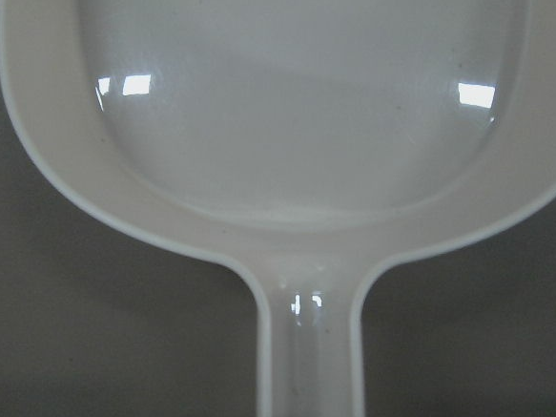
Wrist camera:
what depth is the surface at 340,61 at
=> 200 mm or so.
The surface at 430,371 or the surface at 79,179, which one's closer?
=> The surface at 79,179 is nearer.
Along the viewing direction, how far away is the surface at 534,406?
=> Close to 218 mm.
